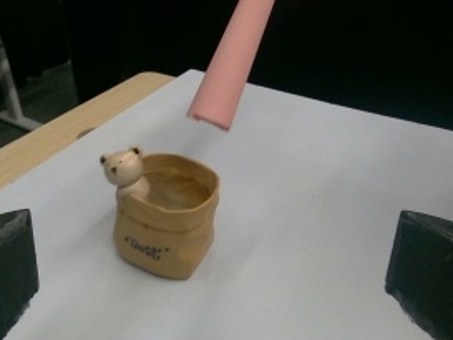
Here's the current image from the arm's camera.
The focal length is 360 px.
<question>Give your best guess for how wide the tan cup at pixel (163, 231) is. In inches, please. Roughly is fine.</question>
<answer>About 3in across.</answer>
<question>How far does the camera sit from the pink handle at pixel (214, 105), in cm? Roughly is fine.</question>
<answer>Its depth is about 22cm.</answer>
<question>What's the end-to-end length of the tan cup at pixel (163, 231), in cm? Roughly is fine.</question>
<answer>That's around 10cm.</answer>
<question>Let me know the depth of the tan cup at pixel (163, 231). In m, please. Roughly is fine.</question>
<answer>Its depth is about 0.26m.</answer>
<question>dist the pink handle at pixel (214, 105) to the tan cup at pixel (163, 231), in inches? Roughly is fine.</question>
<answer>Roughly 4in.</answer>
